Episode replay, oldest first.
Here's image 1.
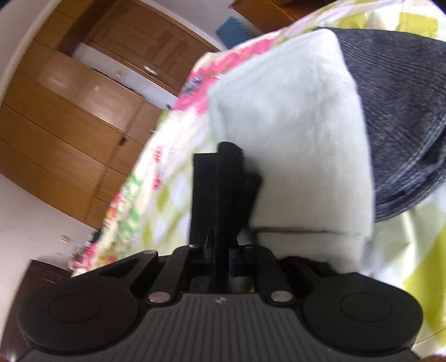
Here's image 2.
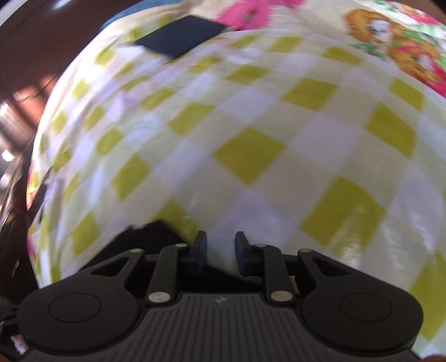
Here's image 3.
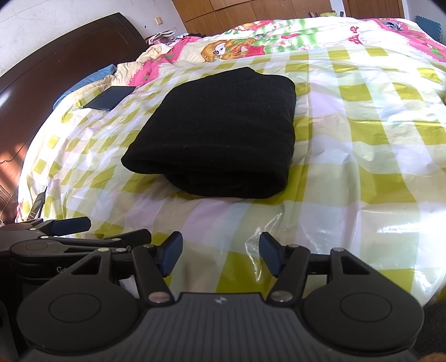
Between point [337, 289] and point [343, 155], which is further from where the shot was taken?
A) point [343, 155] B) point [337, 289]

A

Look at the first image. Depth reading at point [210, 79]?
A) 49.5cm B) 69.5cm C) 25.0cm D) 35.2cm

B

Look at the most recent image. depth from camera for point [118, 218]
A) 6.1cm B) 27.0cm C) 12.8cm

B

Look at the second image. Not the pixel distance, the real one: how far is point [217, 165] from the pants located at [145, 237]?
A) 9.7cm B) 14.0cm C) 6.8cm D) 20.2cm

A

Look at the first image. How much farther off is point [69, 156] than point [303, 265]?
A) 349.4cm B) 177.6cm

B

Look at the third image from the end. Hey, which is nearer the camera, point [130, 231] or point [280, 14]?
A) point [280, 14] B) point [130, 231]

B

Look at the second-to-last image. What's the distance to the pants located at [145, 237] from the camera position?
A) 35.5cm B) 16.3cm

B

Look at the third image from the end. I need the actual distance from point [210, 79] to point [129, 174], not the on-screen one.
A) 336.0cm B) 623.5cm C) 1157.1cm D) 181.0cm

D

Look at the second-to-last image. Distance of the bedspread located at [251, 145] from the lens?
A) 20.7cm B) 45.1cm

A

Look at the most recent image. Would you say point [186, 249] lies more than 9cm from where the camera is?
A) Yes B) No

A

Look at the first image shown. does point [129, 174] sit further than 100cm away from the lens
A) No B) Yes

B

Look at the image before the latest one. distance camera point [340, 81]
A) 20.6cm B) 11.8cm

A

